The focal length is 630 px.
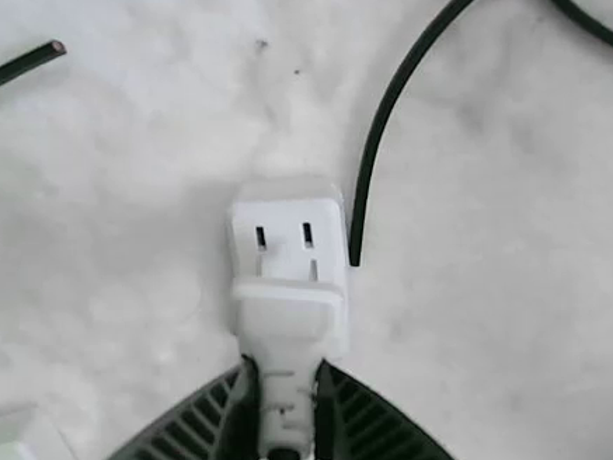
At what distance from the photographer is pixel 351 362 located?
0.207m

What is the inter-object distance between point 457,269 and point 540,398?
0.058 m

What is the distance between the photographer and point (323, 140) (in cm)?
18.3

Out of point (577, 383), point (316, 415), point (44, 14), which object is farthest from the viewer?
point (577, 383)

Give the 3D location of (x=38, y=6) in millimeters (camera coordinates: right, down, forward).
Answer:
(-70, -58, 170)

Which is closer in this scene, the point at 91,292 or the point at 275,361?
the point at 275,361

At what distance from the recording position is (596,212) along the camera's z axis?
19.2 centimetres

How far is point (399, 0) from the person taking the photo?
171 mm

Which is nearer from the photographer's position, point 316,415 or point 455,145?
point 316,415

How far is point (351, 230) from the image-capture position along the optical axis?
190 millimetres

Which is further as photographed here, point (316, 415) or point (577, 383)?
point (577, 383)

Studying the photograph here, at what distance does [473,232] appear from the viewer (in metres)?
0.193

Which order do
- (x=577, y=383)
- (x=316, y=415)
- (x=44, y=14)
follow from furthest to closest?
1. (x=577, y=383)
2. (x=44, y=14)
3. (x=316, y=415)

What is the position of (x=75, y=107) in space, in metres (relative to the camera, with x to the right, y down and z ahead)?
(-0.064, -0.034, 0.180)

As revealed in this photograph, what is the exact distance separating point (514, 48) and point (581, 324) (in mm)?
91

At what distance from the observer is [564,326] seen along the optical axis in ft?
0.669

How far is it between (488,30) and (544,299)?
0.278ft

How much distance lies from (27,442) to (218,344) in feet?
0.228

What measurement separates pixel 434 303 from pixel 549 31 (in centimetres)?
8.5

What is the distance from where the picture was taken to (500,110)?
0.181 meters

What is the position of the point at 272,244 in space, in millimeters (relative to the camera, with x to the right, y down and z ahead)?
(-9, 4, 176)

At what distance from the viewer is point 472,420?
215mm

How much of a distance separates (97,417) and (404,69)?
0.150 meters
